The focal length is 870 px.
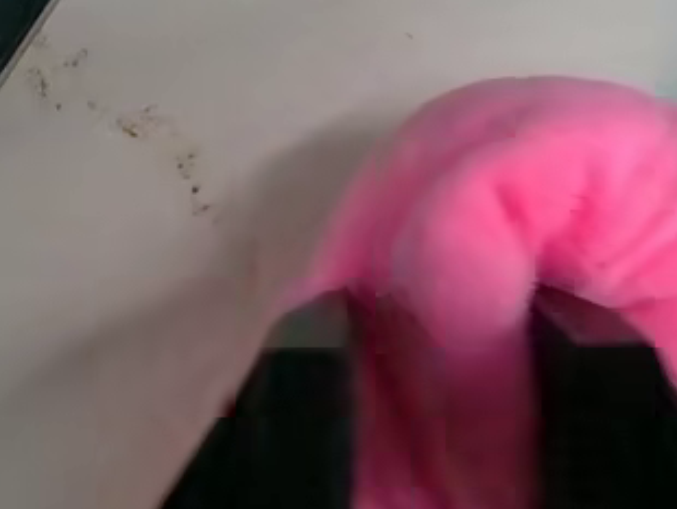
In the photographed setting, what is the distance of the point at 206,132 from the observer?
5.66 inches

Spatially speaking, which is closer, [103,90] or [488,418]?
[488,418]

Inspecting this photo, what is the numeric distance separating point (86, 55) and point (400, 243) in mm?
74

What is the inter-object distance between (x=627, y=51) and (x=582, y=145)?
102mm

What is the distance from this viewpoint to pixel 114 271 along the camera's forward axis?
13.0 centimetres

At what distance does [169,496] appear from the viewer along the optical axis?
0.07 metres

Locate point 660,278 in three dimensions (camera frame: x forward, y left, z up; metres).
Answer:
(0.098, -0.037, -0.003)

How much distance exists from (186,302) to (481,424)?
58mm

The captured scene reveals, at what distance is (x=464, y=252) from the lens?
0.09 metres

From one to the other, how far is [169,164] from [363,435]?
0.211 ft

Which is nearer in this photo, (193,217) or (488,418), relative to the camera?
(488,418)

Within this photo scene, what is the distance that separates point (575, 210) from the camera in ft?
0.32

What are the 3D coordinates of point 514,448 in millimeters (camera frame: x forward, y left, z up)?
(89, -18, -20)

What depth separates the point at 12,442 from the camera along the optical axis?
0.382ft

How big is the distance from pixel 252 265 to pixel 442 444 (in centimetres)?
5.6

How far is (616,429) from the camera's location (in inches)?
2.79

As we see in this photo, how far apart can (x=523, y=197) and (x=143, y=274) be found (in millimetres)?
63

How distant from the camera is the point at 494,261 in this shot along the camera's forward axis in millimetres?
90

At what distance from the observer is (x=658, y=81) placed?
0.18 metres

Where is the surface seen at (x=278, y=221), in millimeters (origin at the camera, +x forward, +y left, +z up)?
(142, 10, 5)

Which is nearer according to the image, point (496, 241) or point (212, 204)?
point (496, 241)

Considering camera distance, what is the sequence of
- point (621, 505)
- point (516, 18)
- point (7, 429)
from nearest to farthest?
point (621, 505) < point (7, 429) < point (516, 18)

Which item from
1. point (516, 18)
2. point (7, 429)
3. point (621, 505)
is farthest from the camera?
point (516, 18)
